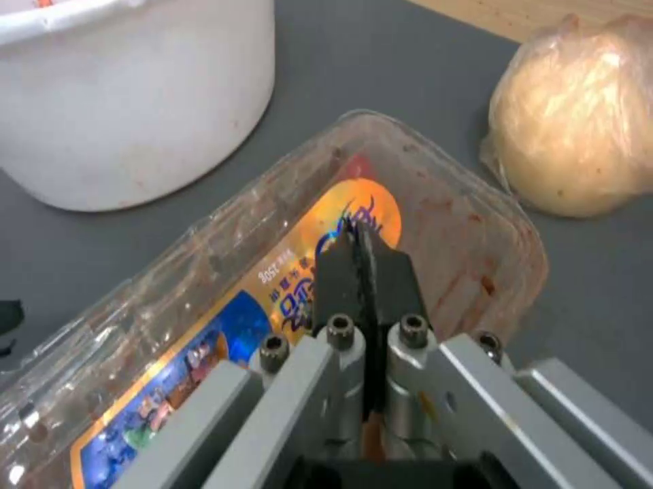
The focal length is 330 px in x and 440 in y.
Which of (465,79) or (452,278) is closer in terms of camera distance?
(452,278)

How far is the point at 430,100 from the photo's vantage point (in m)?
0.227

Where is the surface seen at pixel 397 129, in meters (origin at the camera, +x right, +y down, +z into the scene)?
(0.045, -0.054, 0.210)

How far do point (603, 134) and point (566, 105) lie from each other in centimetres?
1.8

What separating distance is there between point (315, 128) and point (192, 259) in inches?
4.01

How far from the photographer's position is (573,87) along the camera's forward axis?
150mm

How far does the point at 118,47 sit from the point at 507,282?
0.610 ft

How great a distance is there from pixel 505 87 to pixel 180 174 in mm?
183

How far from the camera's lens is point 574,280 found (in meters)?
0.151

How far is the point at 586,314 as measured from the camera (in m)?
0.143

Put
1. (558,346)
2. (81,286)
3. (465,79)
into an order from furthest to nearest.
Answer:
1. (465,79)
2. (81,286)
3. (558,346)

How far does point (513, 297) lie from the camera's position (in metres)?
0.148

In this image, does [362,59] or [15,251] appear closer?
[15,251]

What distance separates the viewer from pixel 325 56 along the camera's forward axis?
265mm

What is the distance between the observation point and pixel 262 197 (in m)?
0.188

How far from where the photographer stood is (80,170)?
169mm

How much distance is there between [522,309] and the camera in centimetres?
14.6

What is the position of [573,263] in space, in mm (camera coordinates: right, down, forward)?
(117, 8, 156)

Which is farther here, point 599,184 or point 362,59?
point 362,59

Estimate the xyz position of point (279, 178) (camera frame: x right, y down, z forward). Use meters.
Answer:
(-0.028, -0.028, 0.194)

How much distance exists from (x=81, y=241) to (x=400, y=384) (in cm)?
18.9

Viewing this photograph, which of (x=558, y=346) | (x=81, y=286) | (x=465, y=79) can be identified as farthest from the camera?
(x=465, y=79)

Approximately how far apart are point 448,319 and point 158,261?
0.147 metres
